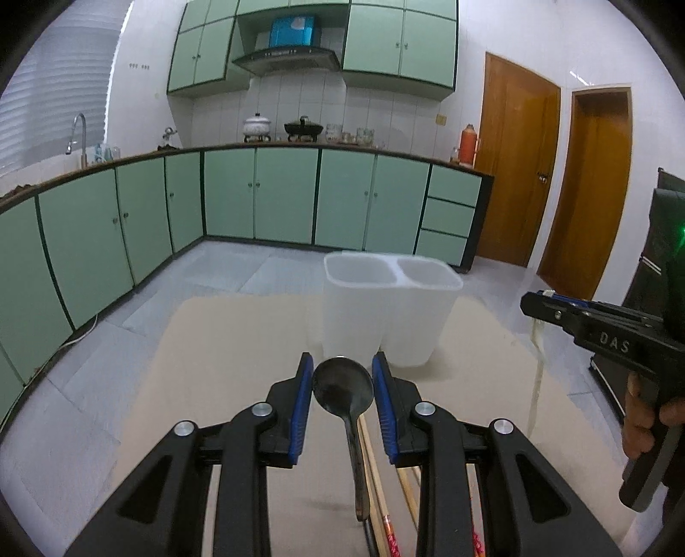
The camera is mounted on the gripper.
Input: What distance separates the spot at 365,191 from the camera? Say it as you would aloud.
Output: one hundred sixty-five centimetres
Input: I'm trying to figure out if the dark metal spoon at 343,388 or the spot at 426,160 is closer to the camera. Which?
Output: the dark metal spoon at 343,388
Input: which one closer to camera, the table at 240,343 or the white frosted plastic holder at 382,317?
Output: the white frosted plastic holder
